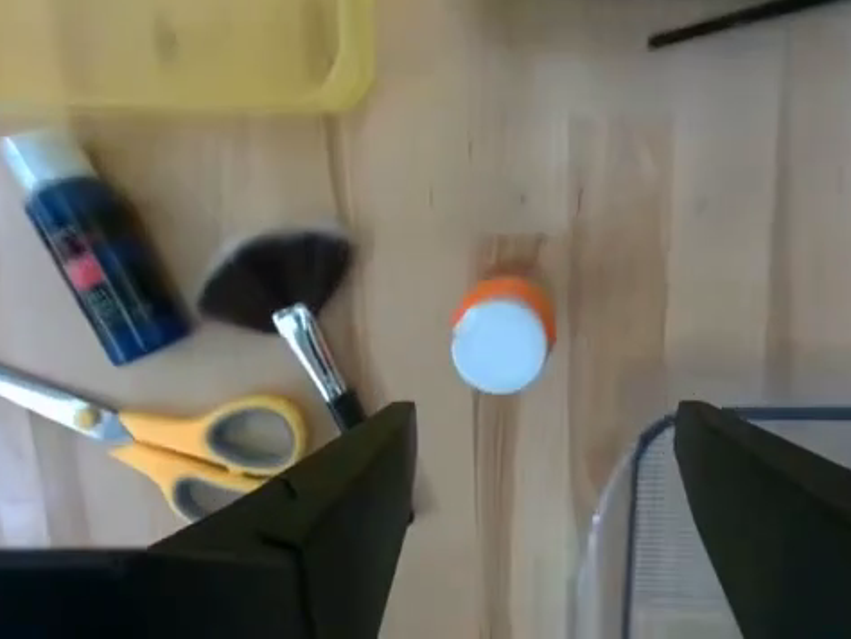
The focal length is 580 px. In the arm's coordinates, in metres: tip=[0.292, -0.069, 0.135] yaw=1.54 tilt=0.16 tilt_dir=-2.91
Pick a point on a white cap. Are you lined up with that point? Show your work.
White cap: at (498, 334)
Where the gripper would land: (542, 354)
Offset right in the image ≈ -0.012 m
Offset up in the image ≈ 0.006 m
Image right, in the arm's axes = (cos(yaw), sin(yaw)) = (cos(1.54), sin(1.54)) = (0.031, 1.000)
Image up, in the arm's axes = (-sin(yaw), cos(yaw)) = (-1.000, 0.031)
Move = offset right × image right + offset up × image up = -0.012 × (0.031, 1.000) + 0.006 × (-1.000, 0.031) = (-0.006, -0.012) m
New position = tip + move = (0.292, -0.069) + (-0.006, -0.012) = (0.286, -0.081) m
Distance to move = √((-0.006)² + (-0.012)²) = 0.013 m
Lined up (within 0.02 m)? 0.013 < 0.02, so yes
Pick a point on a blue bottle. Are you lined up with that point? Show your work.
Blue bottle: at (87, 225)
Where the gripper would land: (542, 354)
Offset right in the image ≈ -0.182 m
Offset up in the image ≈ 0.034 m
Image right, in the arm's axes = (cos(yaw), sin(yaw)) = (cos(1.54), sin(1.54)) = (0.031, 1.000)
Image up, in the arm's axes = (-sin(yaw), cos(yaw)) = (-1.000, 0.031)
Move = offset right × image right + offset up × image up = -0.182 × (0.031, 1.000) + 0.034 × (-1.000, 0.031) = (-0.040, -0.181) m
New position = tip + move = (0.292, -0.069) + (-0.040, -0.181) = (0.252, -0.250) m
Distance to move = √((-0.040)² + (-0.181)²) = 0.185 m
Lined up (within 0.02 m)? 0.185 ≥ 0.02, so no
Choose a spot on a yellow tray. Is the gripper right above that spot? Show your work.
Yellow tray: at (210, 52)
Where the gripper would land: (542, 354)
Offset right in the image ≈ -0.138 m
Offset up in the image ≈ 0.106 m
Image right, in the arm's axes = (cos(yaw), sin(yaw)) = (cos(1.54), sin(1.54)) = (0.031, 1.000)
Image up, in the arm's axes = (-sin(yaw), cos(yaw)) = (-1.000, 0.031)
Move = offset right × image right + offset up × image up = -0.138 × (0.031, 1.000) + 0.106 × (-1.000, 0.031) = (-0.110, -0.135) m
New position = tip + move = (0.292, -0.069) + (-0.110, -0.135) = (0.182, -0.204) m
Distance to move = √((-0.110)² + (-0.135)²) = 0.174 m
Lined up (within 0.02 m)? 0.174 ≥ 0.02, so no
